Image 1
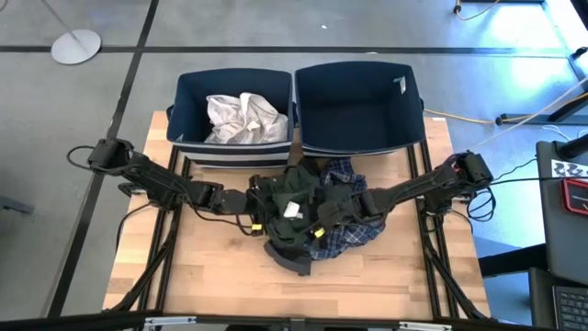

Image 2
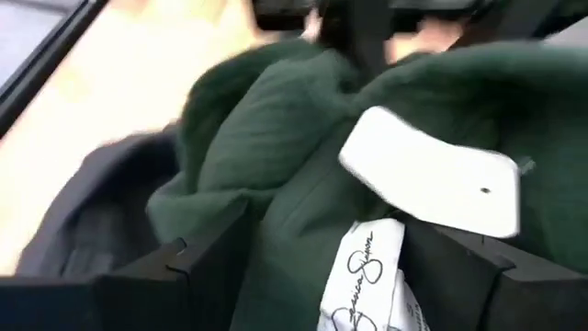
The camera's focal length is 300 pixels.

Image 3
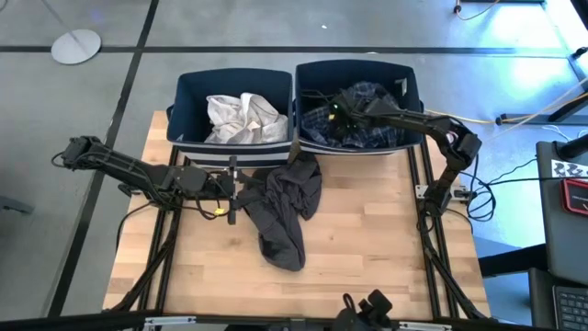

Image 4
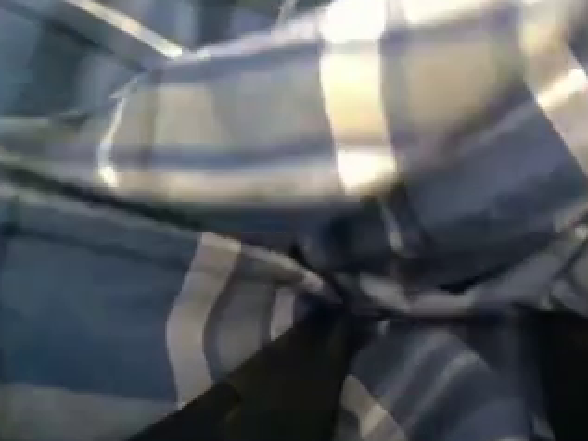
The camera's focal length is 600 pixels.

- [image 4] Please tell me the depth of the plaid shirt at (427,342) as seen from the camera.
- About 9.1 centimeters from the camera.
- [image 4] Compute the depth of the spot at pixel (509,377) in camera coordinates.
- It's 8.5 centimeters away.
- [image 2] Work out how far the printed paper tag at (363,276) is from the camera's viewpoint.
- 8.5 centimeters or so.
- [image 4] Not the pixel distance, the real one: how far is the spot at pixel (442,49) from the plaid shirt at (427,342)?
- Straight line: 4.4 centimeters.
